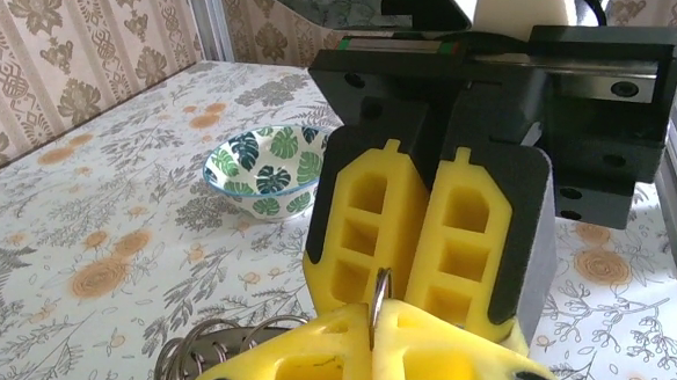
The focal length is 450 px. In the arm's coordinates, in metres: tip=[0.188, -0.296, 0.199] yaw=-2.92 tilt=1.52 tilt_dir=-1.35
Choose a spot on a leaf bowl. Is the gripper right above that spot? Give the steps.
Leaf bowl: pixel (262, 174)
Spot straight below the gripper: below the image
Offset right in the image ≈ -0.118 m
Offset up in the image ≈ 0.325 m
Image right, in the arm's axes = (cos(yaw), sin(yaw)) = (cos(-2.92), sin(-2.92)) = (-0.976, -0.220)
Image up, in the arm's axes = (-sin(yaw), cos(yaw)) = (0.220, -0.976)
Move = offset right · image right + offset up · image up = -0.118 · (-0.976, -0.220) + 0.325 · (0.220, -0.976) = (0.187, -0.291) m
New position = tip + move = (0.188, -0.296) + (0.187, -0.291) = (0.375, -0.587) m
Distance to move = √(0.187² + (-0.291)²) = 0.346 m
Lined up (within 0.02 m)? 0.346 ≥ 0.02, so no
